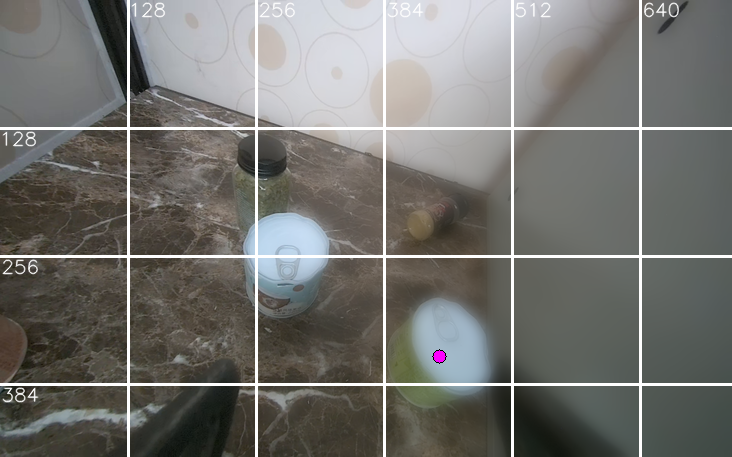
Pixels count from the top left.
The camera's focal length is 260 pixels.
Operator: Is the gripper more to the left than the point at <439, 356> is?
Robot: yes
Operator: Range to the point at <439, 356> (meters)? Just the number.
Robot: 0.212
